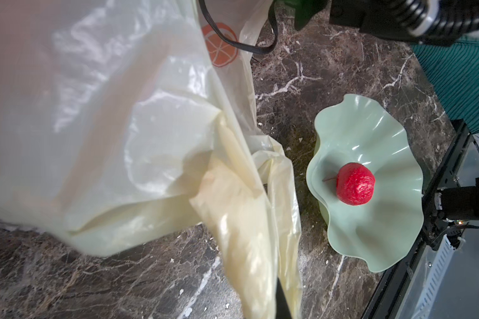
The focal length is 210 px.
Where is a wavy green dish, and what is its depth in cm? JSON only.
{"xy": [373, 230], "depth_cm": 32.7}
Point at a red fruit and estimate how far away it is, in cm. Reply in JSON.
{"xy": [354, 176], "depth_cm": 28.9}
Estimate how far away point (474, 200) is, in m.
0.392
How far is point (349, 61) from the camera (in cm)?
41.8
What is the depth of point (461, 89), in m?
0.580
